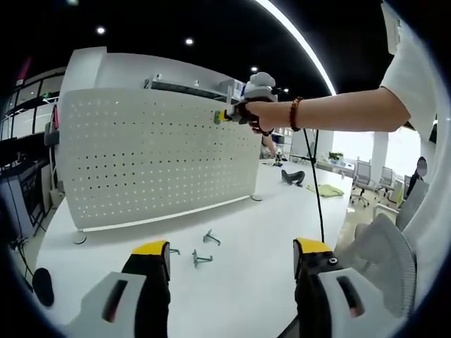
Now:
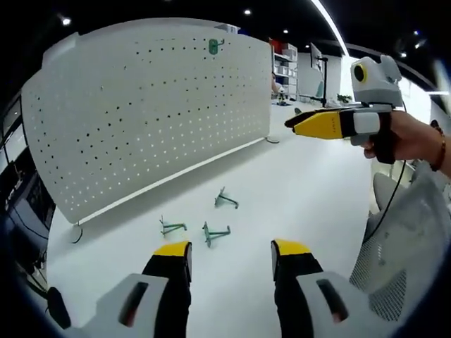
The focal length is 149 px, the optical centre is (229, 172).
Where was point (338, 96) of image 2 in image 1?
[330, 154]
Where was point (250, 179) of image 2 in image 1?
[233, 227]
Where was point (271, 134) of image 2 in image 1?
[256, 193]
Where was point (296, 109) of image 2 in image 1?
[282, 171]
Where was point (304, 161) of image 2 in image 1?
[281, 215]
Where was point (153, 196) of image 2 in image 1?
[152, 226]
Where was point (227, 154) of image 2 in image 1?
[217, 205]
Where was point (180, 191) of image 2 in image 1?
[176, 227]
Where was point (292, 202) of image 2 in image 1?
[265, 245]
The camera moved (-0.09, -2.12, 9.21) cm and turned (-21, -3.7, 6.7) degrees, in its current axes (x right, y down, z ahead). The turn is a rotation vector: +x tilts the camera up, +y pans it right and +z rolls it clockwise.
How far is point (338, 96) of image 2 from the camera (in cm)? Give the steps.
Same point in image 1: (330, 154)
Lens distortion: too large to triangulate
Depth by eye ≈ 268.6 cm
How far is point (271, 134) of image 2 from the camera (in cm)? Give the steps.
Same point in image 1: (256, 193)
Lens distortion: small
Without the rotation = (256, 193) rotated by (21, 3.7, -6.7) degrees = (266, 134)
Shift in x = 266 - 271 = -5 px, too small to triangulate
Depth by eye ≈ 59.2 cm
